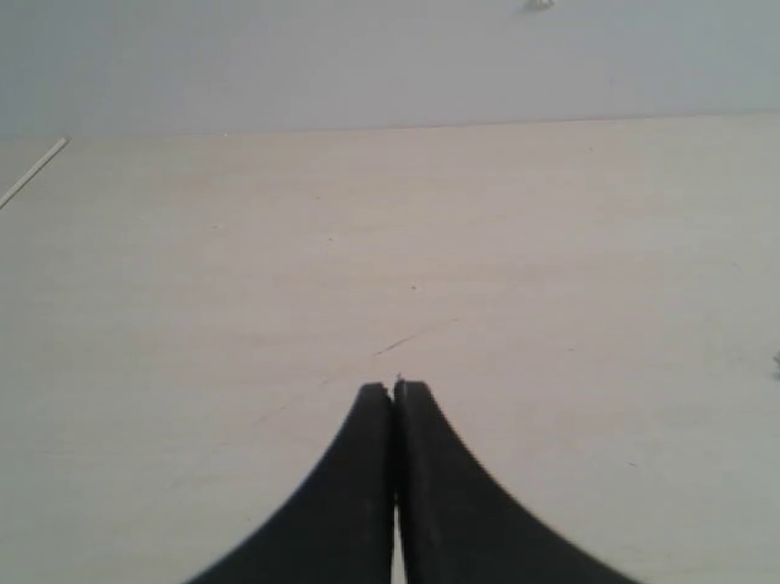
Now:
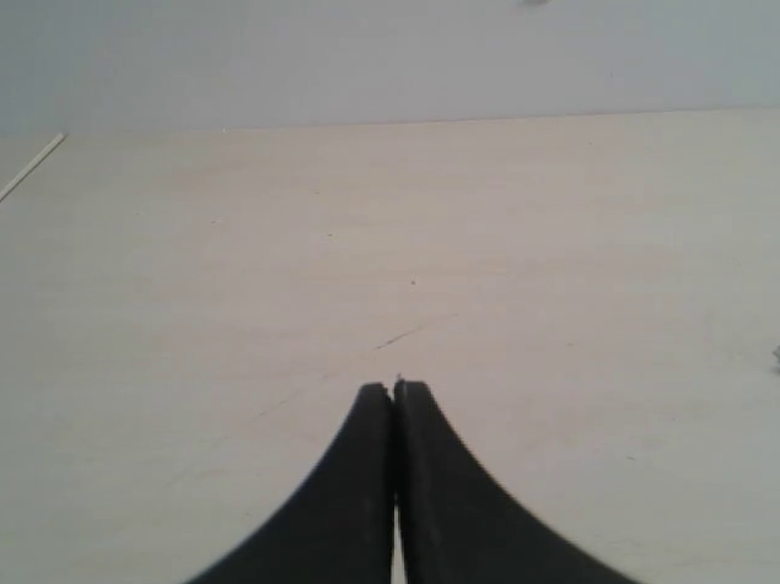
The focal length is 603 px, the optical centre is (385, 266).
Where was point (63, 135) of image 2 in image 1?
[64, 140]
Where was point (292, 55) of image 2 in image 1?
[294, 61]
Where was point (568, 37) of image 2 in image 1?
[568, 44]
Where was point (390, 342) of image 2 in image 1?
[390, 347]
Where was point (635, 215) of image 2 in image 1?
[635, 221]
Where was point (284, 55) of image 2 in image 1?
[285, 61]
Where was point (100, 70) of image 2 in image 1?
[101, 75]
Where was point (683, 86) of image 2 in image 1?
[683, 93]
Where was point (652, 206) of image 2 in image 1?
[652, 212]
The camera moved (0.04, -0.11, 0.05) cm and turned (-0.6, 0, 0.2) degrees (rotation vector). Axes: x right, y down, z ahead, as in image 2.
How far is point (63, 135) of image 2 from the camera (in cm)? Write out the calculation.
Same point in image 1: (64, 140)
Lens distortion: small
With the camera's turn undone = (64, 140) rotated by (0.6, 0, -0.2) degrees = (63, 135)
Parallax in x = 63 - 63 = 0 px, too small to triangulate
Estimated depth ≈ 67.7 cm
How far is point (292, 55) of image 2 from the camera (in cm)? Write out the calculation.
Same point in image 1: (294, 61)
Lens distortion: small
With the camera's turn undone = (294, 61) rotated by (0.6, 0, -0.2) degrees = (293, 54)
Parallax in x = 293 - 292 = 1 px, too small to triangulate
Estimated depth ≈ 62.9 cm
